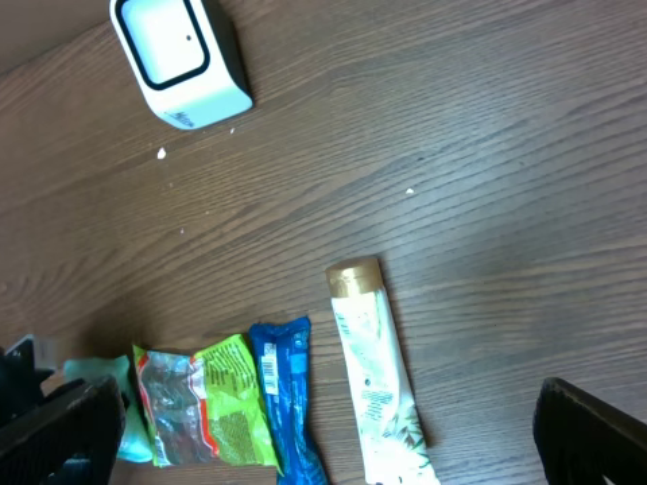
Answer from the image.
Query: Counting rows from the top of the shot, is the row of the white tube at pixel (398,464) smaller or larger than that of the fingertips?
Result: larger
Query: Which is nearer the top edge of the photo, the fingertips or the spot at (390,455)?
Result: the fingertips
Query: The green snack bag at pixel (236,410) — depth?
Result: 17.5in
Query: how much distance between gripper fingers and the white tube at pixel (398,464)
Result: 13.2in
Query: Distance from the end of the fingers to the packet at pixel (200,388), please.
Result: 16.2in
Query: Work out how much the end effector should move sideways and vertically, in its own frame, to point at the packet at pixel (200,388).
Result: left: 5.4in, down: 10.5in
